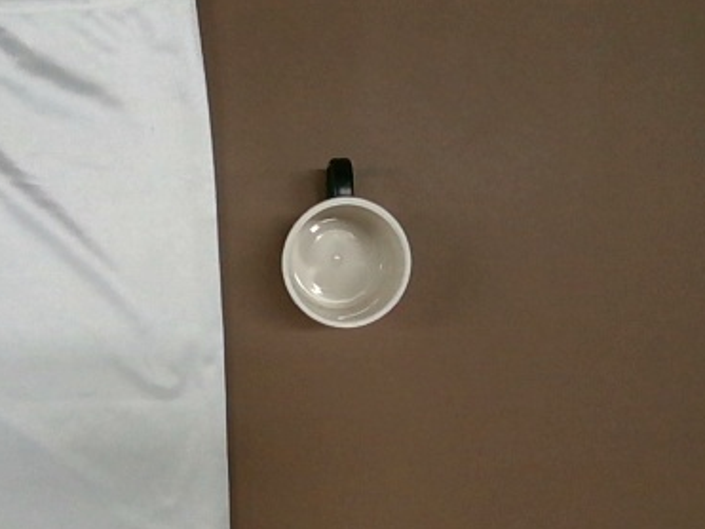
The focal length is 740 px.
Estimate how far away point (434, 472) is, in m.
0.591
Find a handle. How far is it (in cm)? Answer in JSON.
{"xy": [341, 176], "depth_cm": 56.9}
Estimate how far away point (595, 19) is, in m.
0.555
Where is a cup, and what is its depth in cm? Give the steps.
Position in the image: (344, 250)
Opposite edges: (314, 317), (380, 205)
Apparent span = √((380 − 314)² + (317 − 205)²) = 130 px
Actual span ≈ 10.0 cm
Depth = focal length × actual span ÷ apparent span = 740 × 10.0 ÷ 130 = 56.9 cm
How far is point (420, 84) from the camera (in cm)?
56.4
